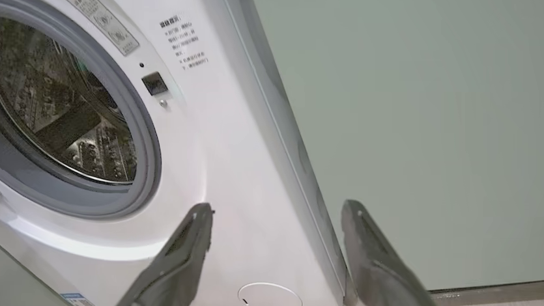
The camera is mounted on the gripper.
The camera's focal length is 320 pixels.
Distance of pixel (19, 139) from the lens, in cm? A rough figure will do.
About 52 centimetres.
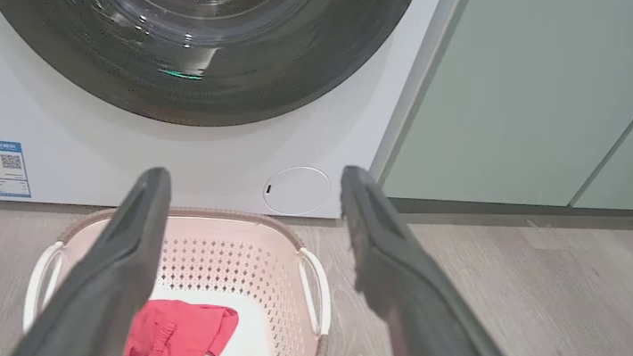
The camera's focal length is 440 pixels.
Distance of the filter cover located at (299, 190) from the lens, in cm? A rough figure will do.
About 73 centimetres.
